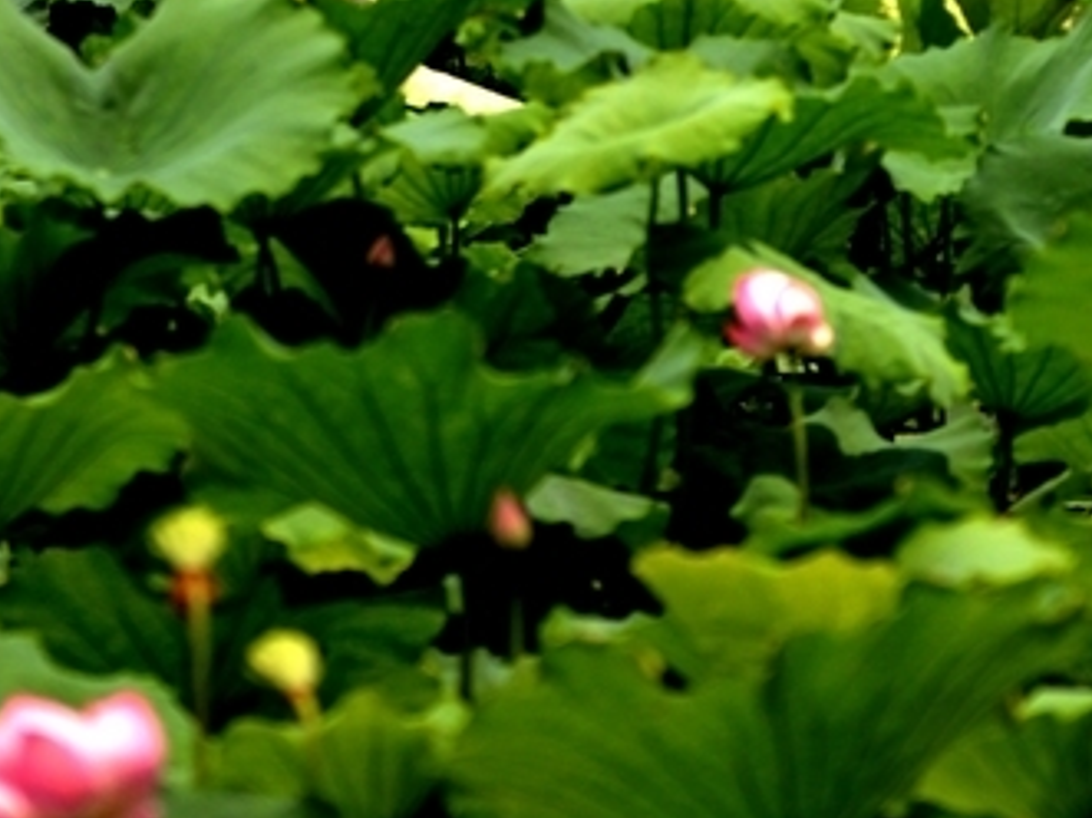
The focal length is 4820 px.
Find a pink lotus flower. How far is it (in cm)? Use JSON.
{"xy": [54, 773], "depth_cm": 324.8}
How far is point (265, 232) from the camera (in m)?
5.328
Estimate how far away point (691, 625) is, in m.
3.868
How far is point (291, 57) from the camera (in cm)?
513.4
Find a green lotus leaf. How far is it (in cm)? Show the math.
Pixel: (747, 737)
Endpoints: (470, 809), (1050, 658)
Size in the image = √((1050 - 470)² + (809 - 658)²) = 599 px
Real size ≈ 47.0 cm
Depth = focal length · real size / size in the image = 4820 · 47.0 / 599 = 378.2 cm
